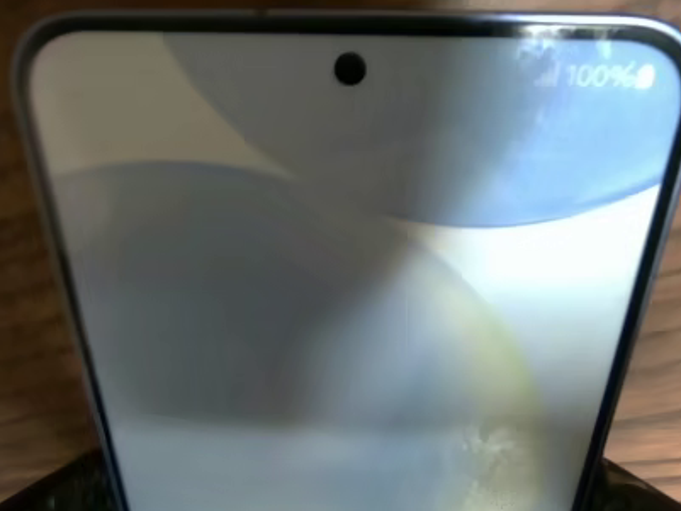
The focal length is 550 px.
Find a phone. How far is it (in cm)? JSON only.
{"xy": [359, 192], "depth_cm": 6.6}
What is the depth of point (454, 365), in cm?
7.6
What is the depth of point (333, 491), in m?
0.087
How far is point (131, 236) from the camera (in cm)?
6.9
